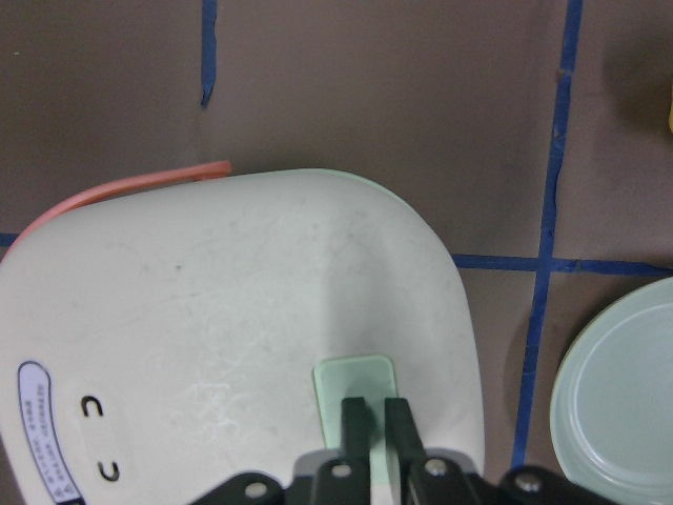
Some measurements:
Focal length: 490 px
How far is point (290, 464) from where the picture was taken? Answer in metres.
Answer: 0.179 m
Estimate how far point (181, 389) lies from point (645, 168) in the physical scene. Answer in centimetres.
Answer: 33.4 cm
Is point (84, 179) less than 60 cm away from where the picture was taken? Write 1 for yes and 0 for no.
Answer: 1
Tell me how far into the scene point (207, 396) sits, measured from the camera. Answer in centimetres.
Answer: 17.9 cm
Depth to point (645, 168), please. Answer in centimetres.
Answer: 34.0 cm
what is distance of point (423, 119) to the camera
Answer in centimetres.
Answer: 33.7 cm
